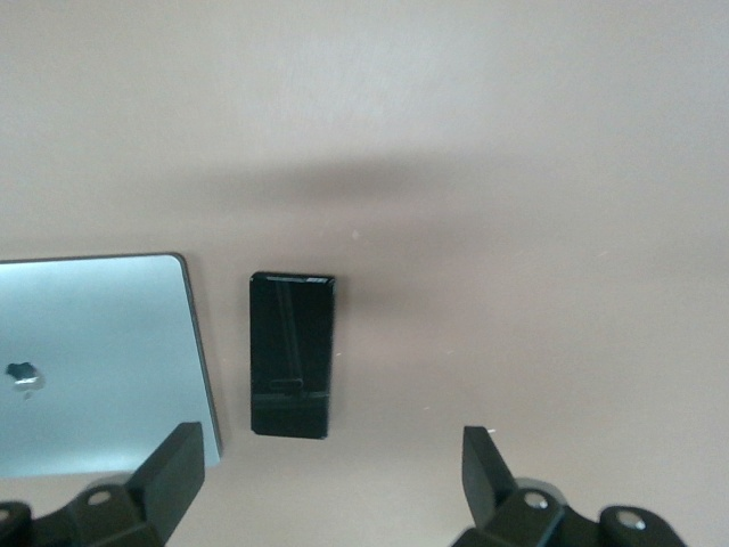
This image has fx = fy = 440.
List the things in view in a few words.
laptop, phone, gripper fingers
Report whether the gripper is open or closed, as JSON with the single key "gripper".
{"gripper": "open"}
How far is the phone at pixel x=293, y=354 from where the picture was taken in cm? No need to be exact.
It's 39 centimetres away.
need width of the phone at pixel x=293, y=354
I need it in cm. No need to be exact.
Looks like 7 centimetres.
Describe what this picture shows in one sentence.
A silver Apple laptop, partly out of frame, and a black phone lie side by side on a pale surface, with two dark gripper fingers at the bottom of the view.
